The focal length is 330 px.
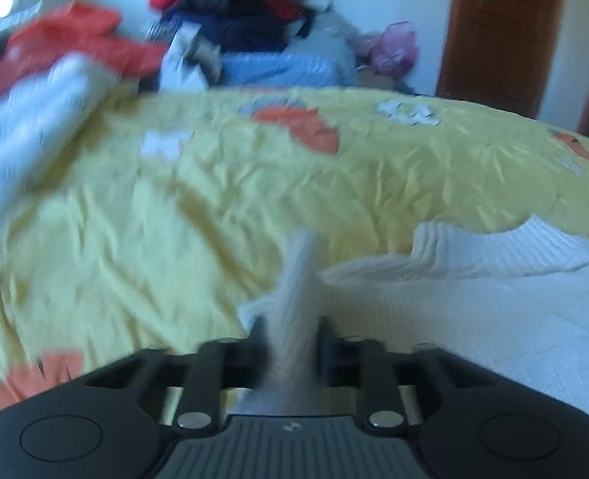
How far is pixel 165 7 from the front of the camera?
1.15 meters

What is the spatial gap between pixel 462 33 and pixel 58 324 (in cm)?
229.4

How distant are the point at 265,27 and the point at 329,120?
1.12m

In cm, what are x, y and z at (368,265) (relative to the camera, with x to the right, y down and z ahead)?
(4.4, 1.5, 18.9)

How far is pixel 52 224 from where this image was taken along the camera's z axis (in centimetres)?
21.0

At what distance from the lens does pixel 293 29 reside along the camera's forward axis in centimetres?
133.9

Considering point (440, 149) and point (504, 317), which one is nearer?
point (504, 317)

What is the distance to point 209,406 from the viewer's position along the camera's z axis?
64 millimetres

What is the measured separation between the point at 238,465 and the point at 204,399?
0.02m

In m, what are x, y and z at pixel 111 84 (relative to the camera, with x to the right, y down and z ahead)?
(-0.263, -0.224, 0.378)

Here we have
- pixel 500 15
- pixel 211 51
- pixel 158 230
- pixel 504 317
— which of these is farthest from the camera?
pixel 500 15

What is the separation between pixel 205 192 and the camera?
0.822 ft

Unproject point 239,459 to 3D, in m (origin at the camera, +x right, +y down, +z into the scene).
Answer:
(-0.010, 0.039, 0.048)

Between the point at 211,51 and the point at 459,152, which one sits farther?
the point at 211,51

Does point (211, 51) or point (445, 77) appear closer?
point (211, 51)

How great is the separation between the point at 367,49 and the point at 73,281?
5.987ft

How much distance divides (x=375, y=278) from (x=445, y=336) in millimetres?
53

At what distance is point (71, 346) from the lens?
6.01 inches

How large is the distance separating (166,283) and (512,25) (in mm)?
2424

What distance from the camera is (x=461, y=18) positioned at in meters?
1.49

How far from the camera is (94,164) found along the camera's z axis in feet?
0.91

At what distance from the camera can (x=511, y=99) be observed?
70.05 inches

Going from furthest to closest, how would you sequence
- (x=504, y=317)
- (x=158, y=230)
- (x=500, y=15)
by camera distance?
(x=500, y=15), (x=158, y=230), (x=504, y=317)
